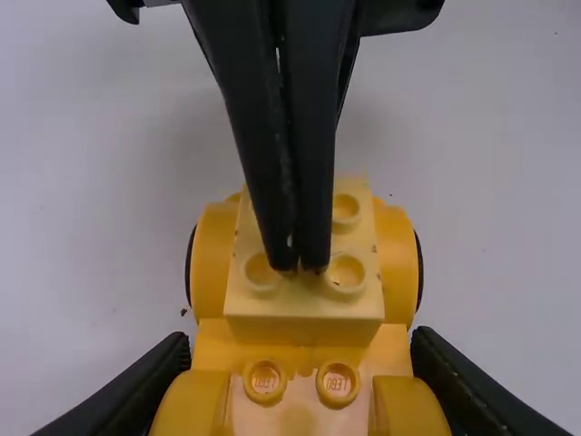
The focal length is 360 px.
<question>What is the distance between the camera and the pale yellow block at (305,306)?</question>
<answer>Roughly 0.069 meters</answer>
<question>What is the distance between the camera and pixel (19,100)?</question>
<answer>Roughly 0.165 meters</answer>
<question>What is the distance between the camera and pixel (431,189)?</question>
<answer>Roughly 0.137 meters</answer>
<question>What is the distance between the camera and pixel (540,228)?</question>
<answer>Roughly 0.127 meters</answer>
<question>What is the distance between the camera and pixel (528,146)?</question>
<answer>Roughly 0.151 meters</answer>
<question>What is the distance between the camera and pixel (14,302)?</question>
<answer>Roughly 0.110 meters</answer>
